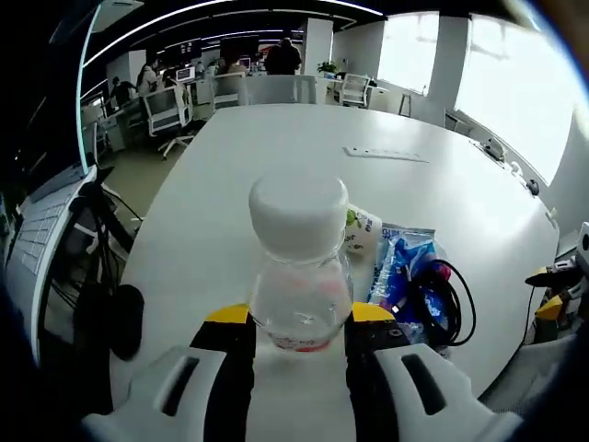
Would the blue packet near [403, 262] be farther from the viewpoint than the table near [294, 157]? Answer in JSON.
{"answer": false}
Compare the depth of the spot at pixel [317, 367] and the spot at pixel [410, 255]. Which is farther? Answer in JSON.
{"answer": "spot at pixel [410, 255]"}
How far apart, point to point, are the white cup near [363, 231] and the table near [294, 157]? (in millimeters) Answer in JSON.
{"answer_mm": 283}
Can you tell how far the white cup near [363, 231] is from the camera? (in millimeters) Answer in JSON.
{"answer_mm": 219}
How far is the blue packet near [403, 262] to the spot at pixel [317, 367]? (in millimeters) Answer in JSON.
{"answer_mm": 161}
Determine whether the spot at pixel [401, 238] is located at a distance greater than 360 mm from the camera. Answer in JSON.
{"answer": false}
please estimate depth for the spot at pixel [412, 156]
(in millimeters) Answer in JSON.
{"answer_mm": 513}
